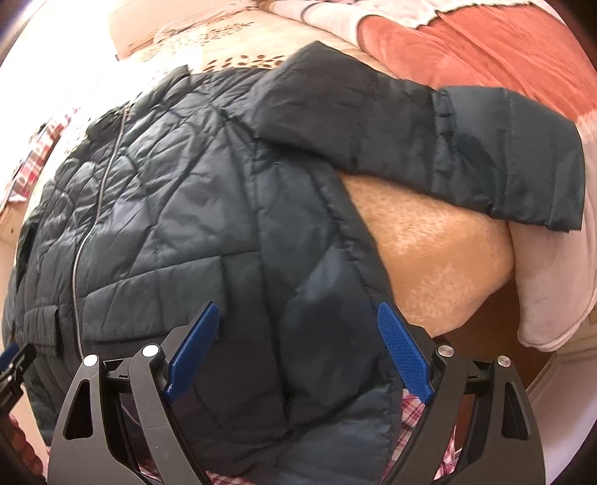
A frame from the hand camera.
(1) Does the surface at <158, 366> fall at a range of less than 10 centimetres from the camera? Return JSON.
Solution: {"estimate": true}
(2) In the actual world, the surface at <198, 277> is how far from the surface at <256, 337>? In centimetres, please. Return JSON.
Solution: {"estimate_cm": 5.3}
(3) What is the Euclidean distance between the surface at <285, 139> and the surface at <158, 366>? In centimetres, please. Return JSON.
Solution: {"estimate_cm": 17.9}
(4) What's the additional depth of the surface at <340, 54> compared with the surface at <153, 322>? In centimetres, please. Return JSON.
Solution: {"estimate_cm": 8.1}
